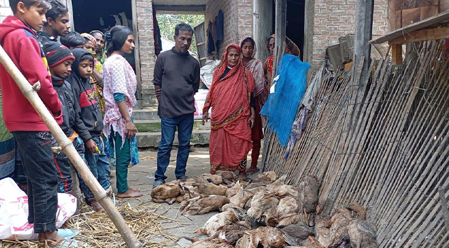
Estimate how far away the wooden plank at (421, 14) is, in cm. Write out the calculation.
Opposite edges: (401, 18), (437, 6)
Real size ~ 28.9 cm
Size in pixels = sqrt((437 - 401)**2 + (18 - 6)**2) = 38 px
Focal length ~ 340 px
Depth = focal length * real size / size in pixels = 340 * 28.9 / 38 = 258.6 cm
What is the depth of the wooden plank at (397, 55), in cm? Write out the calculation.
Opposite edges: (396, 44), (397, 64)
Real size ~ 19.3 cm
Size in pixels = sqrt((397 - 396)**2 + (64 - 44)**2) = 20 px
Depth = focal length * real size / size in pixels = 340 * 19.3 / 20 = 328.1 cm
